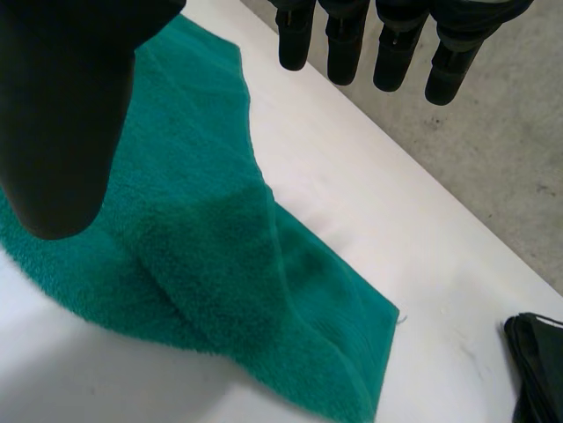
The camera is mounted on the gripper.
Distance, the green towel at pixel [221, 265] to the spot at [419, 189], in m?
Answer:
~0.433 m.
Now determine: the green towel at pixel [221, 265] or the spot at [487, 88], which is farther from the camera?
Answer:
The spot at [487, 88].
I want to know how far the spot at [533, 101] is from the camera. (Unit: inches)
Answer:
~21.4 in.
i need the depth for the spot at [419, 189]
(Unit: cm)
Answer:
~55.7 cm.
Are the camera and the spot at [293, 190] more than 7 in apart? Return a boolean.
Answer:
True
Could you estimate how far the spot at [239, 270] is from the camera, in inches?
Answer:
~8.9 in.
